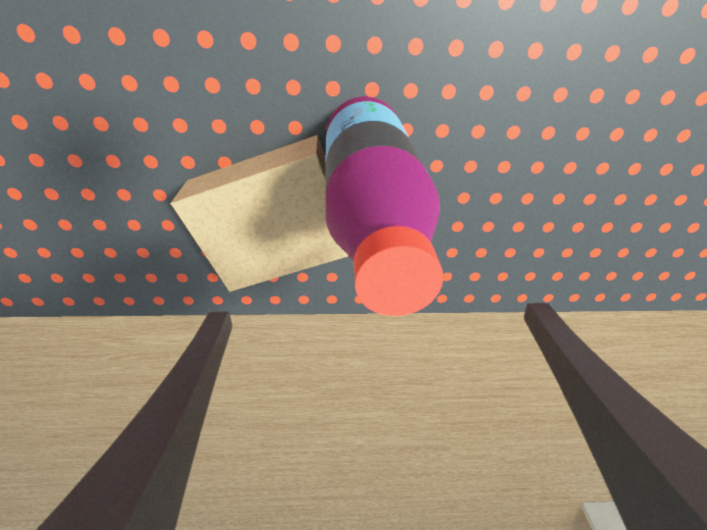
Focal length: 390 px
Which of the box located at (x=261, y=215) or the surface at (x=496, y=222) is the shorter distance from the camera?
the box located at (x=261, y=215)
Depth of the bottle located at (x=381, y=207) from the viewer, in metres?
0.146 m
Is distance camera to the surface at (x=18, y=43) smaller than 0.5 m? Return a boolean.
true
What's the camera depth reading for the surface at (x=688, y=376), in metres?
1.506 m
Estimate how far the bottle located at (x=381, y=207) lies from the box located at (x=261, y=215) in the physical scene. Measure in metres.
0.131 m
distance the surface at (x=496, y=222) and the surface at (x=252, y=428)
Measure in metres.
1.502 m
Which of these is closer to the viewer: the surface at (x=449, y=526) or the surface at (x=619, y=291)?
the surface at (x=619, y=291)
